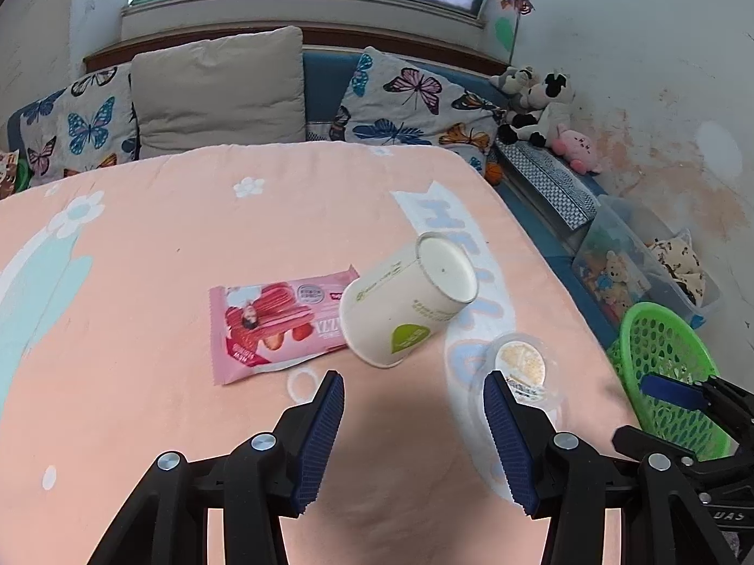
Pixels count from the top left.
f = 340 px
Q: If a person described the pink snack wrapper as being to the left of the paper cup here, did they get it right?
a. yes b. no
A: a
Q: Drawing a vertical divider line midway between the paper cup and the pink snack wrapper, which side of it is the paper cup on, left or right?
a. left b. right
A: b
